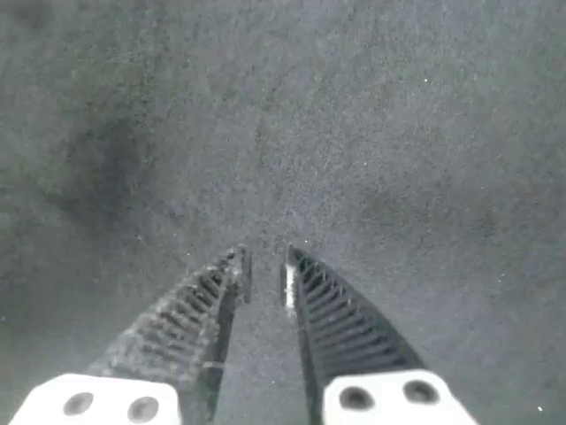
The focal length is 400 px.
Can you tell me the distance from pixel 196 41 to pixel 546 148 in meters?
0.161

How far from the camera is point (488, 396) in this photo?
0.210 m

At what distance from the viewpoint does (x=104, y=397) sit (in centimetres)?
7.4

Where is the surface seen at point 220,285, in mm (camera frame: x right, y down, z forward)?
(-16, 22, 112)

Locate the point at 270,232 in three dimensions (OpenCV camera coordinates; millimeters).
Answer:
(-4, 12, 189)

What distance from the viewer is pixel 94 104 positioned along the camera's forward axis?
175 mm

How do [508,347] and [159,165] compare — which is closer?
[159,165]

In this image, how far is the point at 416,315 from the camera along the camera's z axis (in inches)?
7.84

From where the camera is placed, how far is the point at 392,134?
0.588 feet

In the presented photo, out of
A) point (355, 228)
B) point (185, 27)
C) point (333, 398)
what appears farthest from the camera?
point (355, 228)

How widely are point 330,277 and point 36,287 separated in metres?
0.154

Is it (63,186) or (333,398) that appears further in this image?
(63,186)

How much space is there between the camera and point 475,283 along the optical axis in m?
0.196

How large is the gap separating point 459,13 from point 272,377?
0.620 feet

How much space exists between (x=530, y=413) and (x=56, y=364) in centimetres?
24.8

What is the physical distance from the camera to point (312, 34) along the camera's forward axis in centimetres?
17.0

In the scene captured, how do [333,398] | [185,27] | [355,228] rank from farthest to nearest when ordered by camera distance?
[355,228], [185,27], [333,398]

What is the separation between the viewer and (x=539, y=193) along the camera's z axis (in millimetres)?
186

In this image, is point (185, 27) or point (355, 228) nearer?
point (185, 27)

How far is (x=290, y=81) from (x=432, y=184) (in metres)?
0.080

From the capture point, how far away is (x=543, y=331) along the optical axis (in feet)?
0.661

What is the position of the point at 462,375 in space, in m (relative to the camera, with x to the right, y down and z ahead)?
(0.095, 0.087, 0.207)

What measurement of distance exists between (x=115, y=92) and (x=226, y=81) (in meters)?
0.048
